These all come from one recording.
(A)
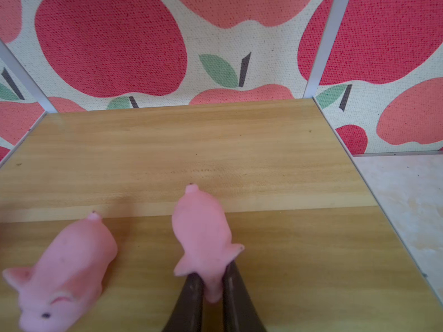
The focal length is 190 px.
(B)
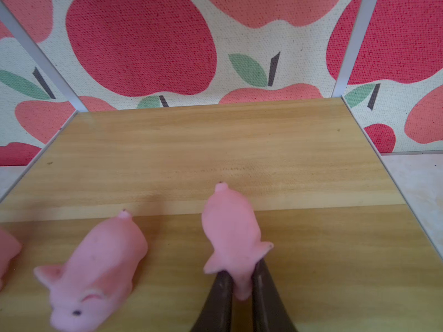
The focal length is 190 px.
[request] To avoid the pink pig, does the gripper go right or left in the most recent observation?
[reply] Right
